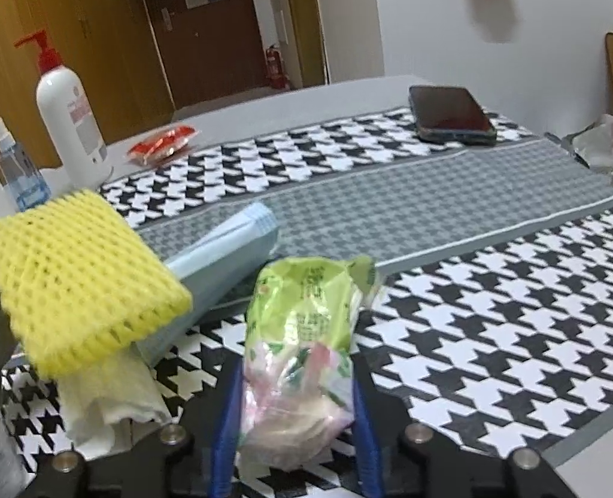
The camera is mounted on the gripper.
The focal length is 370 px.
Operator: Distance from camera: which is greater, the point at column 341, row 108 or the point at column 557, row 388?
Robot: the point at column 341, row 108
Operator: Distance from camera: which is greater, the point at column 136, row 172 or the point at column 262, row 422?
Robot: the point at column 136, row 172
Operator: Distance from camera: which is greater, the point at column 47, row 173 or the point at column 176, row 70?
Robot: the point at column 176, row 70
Operator: What depth would a depth sensor at the camera report for the point at column 330, row 78?
Robot: about 195.4 centimeters
Operator: What's the spatial distance between the point at column 176, row 70 and the point at column 262, row 422?
Robot: about 396.1 centimeters
